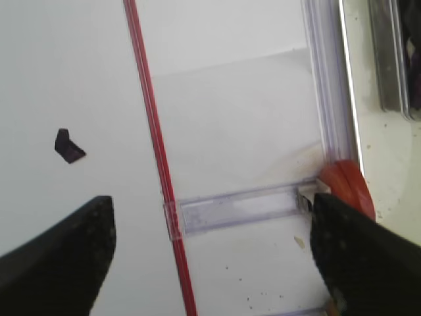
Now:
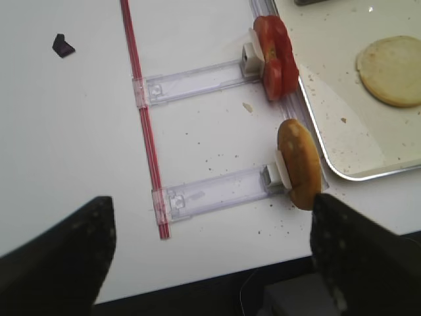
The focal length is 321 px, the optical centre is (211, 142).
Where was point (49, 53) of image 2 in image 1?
[51, 155]
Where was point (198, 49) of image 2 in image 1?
[245, 163]
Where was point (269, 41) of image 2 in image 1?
hidden
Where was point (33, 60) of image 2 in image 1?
[34, 165]
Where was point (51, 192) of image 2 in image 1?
out of view
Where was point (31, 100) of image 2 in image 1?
[41, 219]
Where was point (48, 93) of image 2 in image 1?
[60, 211]
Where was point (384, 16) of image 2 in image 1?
out of view
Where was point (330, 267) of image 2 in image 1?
on the gripper
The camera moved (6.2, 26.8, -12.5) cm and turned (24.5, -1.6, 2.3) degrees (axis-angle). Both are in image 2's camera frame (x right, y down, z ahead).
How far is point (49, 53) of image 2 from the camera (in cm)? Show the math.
In image 1: (51, 155)
Lens distortion: small
Corrected for the turn = (51, 155) rotated by (-24.5, 1.6, -2.3) degrees = (47, 310)
Disparity in y = 310 - 53 = 257 px
Pixels from centre = 310 - 142 = 168 px
Depth = (focal length · move down - pixels from centre · move ahead) / disparity = (321 · 26.8 - 168 · (-12.5)) / 257 = (8602.8 - (-2100)) / 257 = 10702.8 / 257 = 41.6 cm
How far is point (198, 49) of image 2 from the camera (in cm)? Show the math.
In image 1: (245, 163)
Lens distortion: small
Corrected for the turn = (245, 163) rotated by (-24.5, 1.6, -2.3) degrees = (263, 313)
Disparity in y = 313 - 49 = 264 px
Pixels from centre = 313 - 142 = 171 px
Depth = (focal length · move down - pixels from centre · move ahead) / disparity = (321 · 26.8 - 171 · (-12.5)) / 264 = (8602.8 - (-2137.5)) / 264 = 10740.3 / 264 = 40.7 cm
